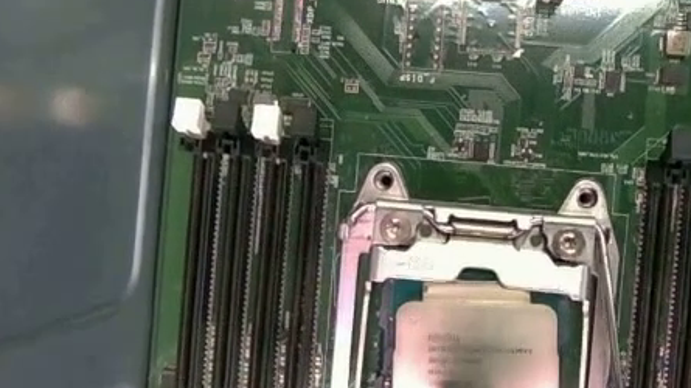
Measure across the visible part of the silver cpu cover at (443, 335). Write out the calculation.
Actual size ~ 7.7 cm
Edges: (334, 327), (617, 350)
Size in the image = sqrt((617 - 334)**2 + (350 - 327)**2) = 284 px
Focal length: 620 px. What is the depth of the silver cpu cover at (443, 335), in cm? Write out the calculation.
Distance = focal length * actual size / size in the image = 620 * 7.7 / 284 = 16.8 cm
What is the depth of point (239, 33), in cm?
17.3
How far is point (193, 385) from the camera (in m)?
0.171
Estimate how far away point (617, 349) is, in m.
0.166
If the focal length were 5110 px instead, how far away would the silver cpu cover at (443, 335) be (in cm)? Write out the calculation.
Distance = focal length * actual size / size in the image = 5110 * 7.7 / 284 = 138.5 cm
